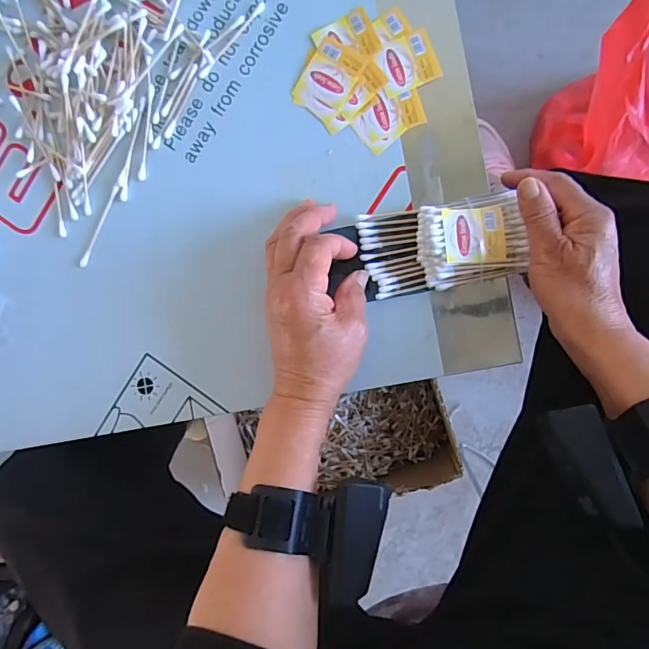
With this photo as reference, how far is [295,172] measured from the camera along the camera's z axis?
36.1 centimetres

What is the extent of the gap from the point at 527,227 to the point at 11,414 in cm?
43.9

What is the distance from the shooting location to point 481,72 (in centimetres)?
76.9

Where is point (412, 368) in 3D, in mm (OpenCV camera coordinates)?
(68, 34, 359)

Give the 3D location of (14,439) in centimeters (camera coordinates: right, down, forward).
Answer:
(-26.4, 9.8, 39.5)

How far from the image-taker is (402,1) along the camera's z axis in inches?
13.61

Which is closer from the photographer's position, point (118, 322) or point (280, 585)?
point (280, 585)

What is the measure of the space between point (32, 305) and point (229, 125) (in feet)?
0.72

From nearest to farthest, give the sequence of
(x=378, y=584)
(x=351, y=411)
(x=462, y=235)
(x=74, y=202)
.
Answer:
(x=462, y=235), (x=74, y=202), (x=351, y=411), (x=378, y=584)

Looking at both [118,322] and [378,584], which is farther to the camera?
[378,584]

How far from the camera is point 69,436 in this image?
38.9 cm

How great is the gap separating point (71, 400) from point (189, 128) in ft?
0.80

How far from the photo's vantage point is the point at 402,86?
34.6 cm

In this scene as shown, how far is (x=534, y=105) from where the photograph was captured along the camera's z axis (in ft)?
2.54

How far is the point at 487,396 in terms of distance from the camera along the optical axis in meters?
0.79

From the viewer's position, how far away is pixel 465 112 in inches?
13.45

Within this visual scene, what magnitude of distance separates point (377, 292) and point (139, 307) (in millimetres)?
194

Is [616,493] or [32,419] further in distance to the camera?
[32,419]

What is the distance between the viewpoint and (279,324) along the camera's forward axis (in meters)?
0.30

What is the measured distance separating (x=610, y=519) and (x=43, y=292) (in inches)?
17.14

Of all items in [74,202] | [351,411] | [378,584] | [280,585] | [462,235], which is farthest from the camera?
[378,584]

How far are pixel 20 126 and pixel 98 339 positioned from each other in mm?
183

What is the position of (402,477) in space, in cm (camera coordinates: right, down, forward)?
(12.1, 23.9, 72.3)
